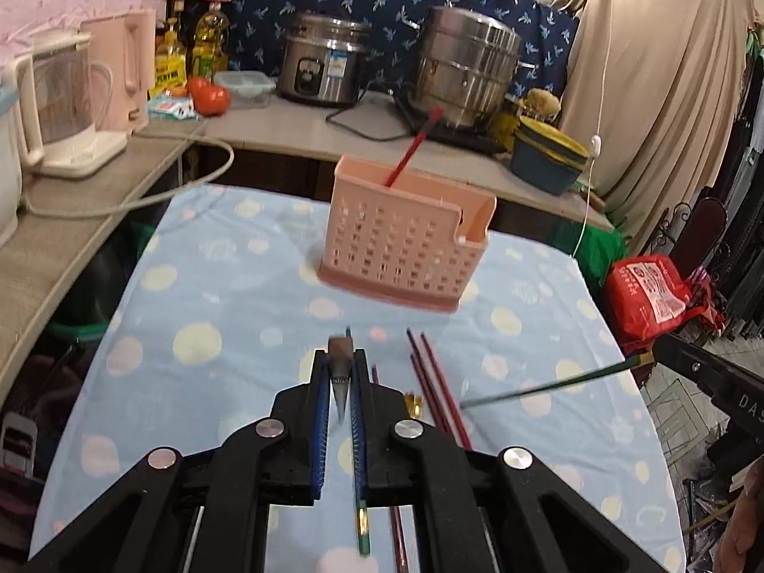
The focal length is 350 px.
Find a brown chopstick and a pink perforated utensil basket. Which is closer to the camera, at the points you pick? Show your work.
Brown chopstick: pixel (401, 559), depth ≈ 20.8 cm
Pink perforated utensil basket: pixel (410, 244), depth ≈ 38.6 cm
Compare the depths: 20.8 < 38.6
Answer: brown chopstick
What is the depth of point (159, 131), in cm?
58.7
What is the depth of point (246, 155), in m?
0.801
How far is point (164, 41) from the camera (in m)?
0.713
